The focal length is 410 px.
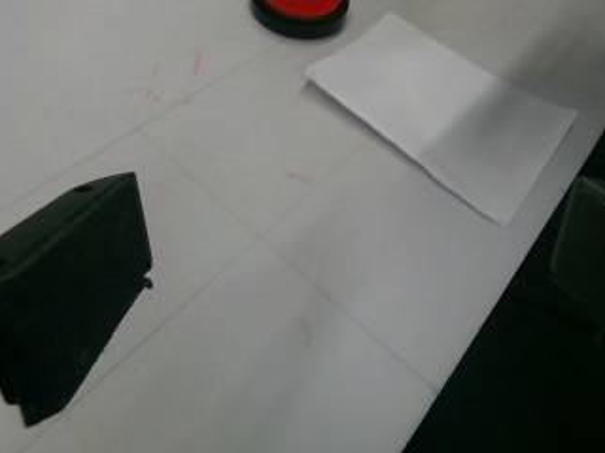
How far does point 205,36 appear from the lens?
0.27 metres

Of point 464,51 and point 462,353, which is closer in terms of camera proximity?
point 462,353

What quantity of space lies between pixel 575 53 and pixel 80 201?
36.8 cm

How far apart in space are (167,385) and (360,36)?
0.806ft

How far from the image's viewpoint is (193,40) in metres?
0.26

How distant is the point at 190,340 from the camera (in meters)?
0.17

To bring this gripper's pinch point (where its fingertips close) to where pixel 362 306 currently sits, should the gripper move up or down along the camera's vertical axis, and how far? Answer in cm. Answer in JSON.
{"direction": "down", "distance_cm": 4.2}

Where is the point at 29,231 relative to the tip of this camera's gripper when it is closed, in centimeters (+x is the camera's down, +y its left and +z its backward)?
(0.5, 5.3, 4.1)

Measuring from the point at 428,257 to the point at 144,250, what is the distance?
156 mm

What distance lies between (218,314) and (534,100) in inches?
9.72

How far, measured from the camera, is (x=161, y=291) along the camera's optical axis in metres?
0.18

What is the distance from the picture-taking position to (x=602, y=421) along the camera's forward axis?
0.20 metres

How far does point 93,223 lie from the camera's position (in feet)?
0.23

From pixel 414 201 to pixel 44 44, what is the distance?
23.3cm

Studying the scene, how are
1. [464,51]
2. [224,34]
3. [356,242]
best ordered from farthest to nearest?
[464,51] → [224,34] → [356,242]

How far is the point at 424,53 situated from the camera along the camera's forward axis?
0.28 m

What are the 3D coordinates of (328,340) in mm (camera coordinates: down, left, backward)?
(50, -12, -181)

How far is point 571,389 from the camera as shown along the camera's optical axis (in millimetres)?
201

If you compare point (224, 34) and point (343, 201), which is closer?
point (343, 201)

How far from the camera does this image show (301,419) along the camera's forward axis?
6.47 inches

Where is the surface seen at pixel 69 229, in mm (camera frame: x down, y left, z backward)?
(0, 37, -66)

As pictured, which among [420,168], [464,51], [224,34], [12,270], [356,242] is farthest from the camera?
[464,51]

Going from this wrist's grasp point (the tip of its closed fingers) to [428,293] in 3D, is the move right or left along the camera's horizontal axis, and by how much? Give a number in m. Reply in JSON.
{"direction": "right", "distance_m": 0.051}

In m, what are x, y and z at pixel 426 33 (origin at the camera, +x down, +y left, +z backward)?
(-0.142, -0.091, -0.294)

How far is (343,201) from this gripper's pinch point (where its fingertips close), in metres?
0.11

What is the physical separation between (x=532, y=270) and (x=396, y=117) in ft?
0.39
